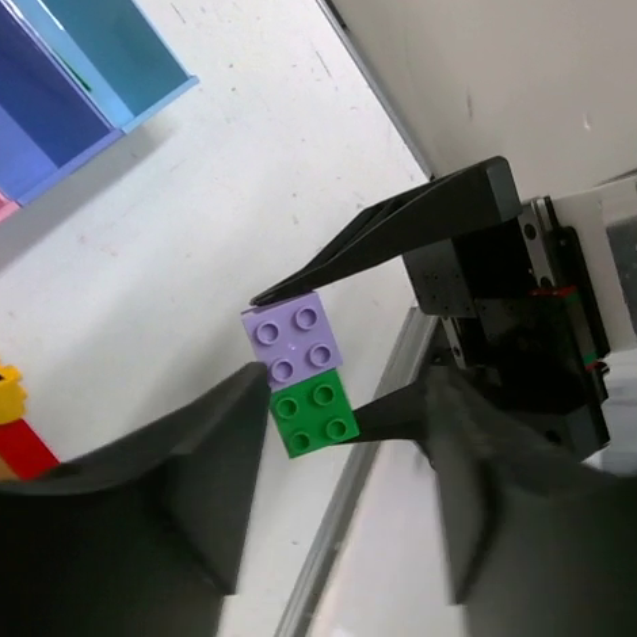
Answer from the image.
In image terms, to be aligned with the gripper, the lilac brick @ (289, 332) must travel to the right.
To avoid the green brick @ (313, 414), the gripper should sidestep right.
